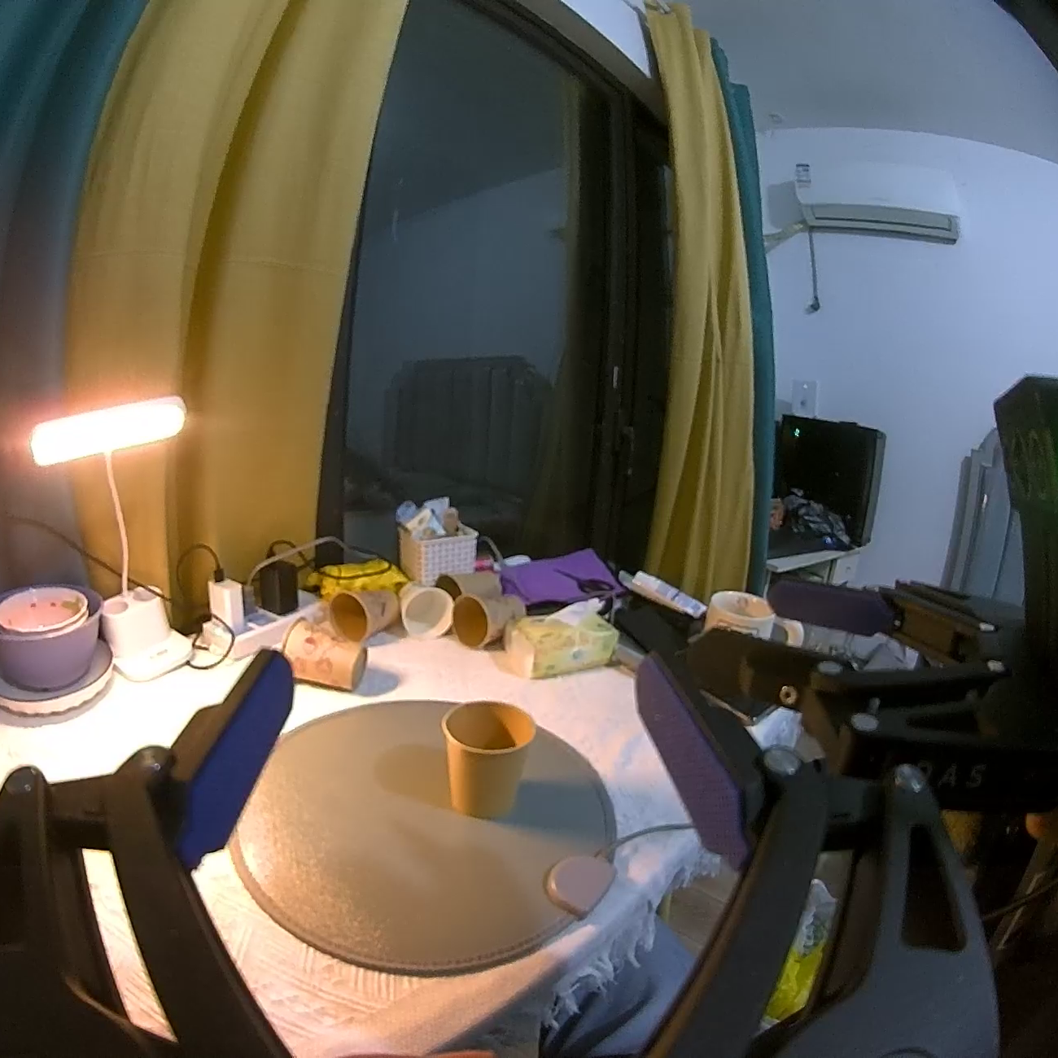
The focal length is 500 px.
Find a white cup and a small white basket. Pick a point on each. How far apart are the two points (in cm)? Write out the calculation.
White cup: at (737, 611), depth ~ 59.8 cm
Small white basket: at (425, 560), depth ~ 74.5 cm
Gap in the image plane ~ 43.6 cm
Depth gap = 74.5 - 59.8 = 14.7 cm
Straight-line distance = sqrt(gap in the image plane**2 + depth gap**2) = sqrt(43.6**2 + 14.7**2) = 46.0 cm
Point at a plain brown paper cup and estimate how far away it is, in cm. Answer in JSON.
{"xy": [488, 736], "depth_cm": 38.4}
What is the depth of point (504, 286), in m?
1.054
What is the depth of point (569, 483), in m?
1.417
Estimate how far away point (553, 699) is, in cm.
53.6
